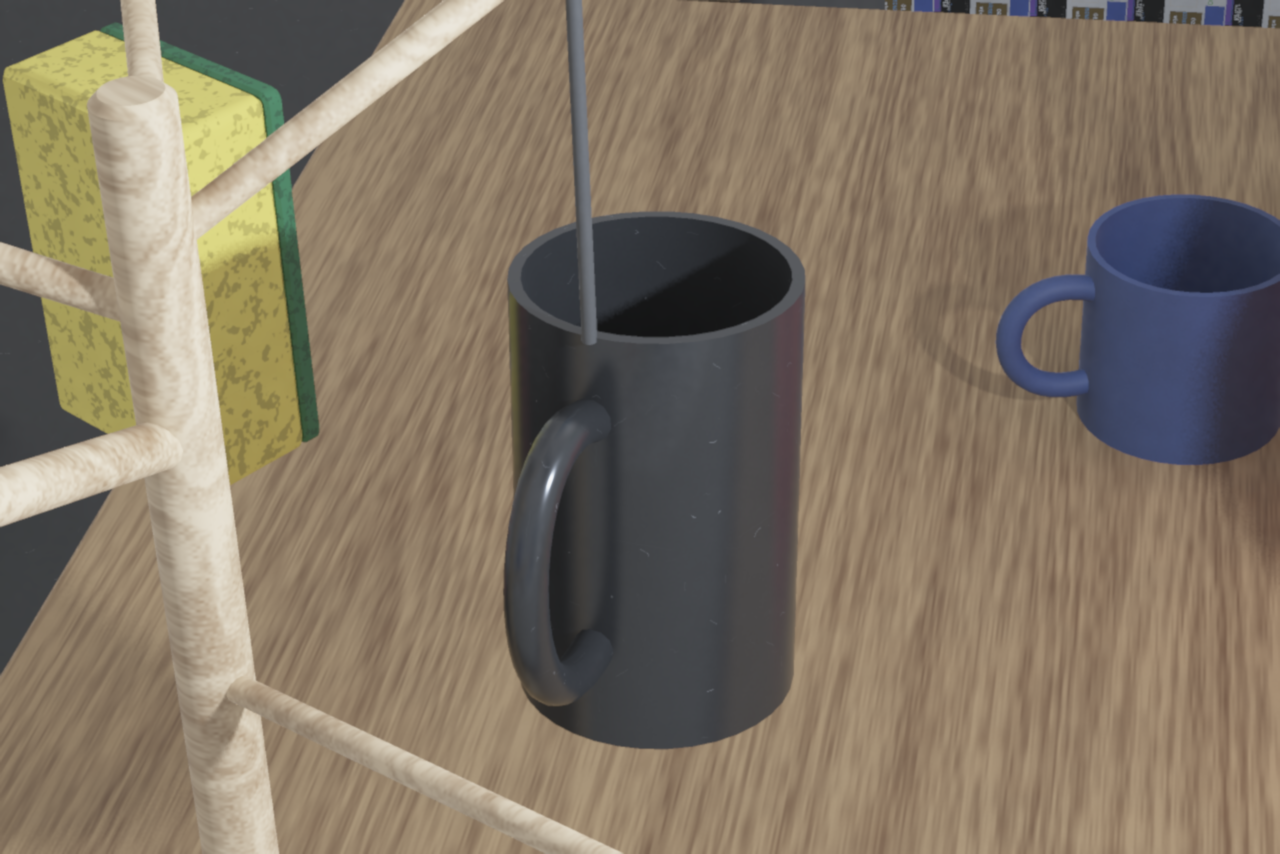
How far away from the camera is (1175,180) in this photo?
1.26 m

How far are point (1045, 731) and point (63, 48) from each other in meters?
0.40

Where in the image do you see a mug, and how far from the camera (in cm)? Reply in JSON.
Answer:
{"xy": [655, 478], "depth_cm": 61.2}

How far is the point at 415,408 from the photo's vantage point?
1.12 metres

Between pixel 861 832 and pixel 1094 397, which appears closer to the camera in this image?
pixel 861 832

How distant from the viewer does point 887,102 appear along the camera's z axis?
1339 mm

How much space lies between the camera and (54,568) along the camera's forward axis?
8.714ft

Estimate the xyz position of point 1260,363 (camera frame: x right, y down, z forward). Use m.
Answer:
(0.237, -0.024, 1.051)

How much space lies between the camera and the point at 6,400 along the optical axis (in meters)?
2.92

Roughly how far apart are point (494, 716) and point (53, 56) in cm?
29.8

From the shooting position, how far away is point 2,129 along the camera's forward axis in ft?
11.33

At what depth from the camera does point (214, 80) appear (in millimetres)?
746

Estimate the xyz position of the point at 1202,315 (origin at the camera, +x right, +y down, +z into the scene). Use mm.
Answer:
(211, -42, 1031)

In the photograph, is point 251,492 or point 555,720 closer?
point 555,720

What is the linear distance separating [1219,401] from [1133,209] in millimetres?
89

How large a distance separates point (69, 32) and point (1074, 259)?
2.70 m

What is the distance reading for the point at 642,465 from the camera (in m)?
0.61

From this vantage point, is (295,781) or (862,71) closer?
(295,781)
